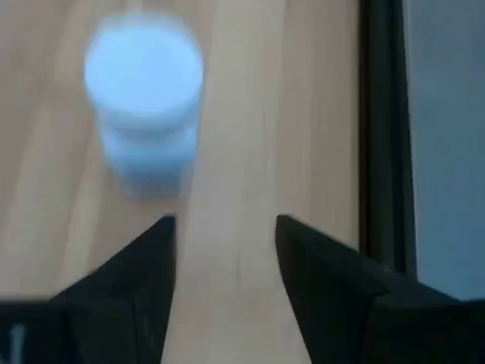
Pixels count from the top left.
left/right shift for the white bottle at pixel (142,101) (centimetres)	2.8 left
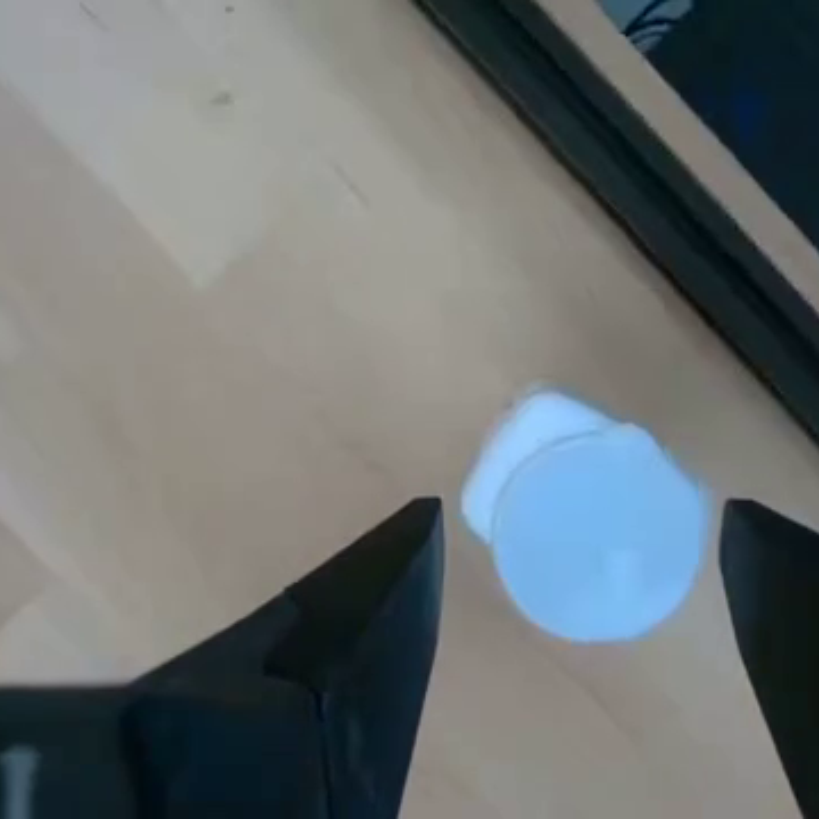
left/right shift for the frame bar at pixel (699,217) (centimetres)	3.6 right
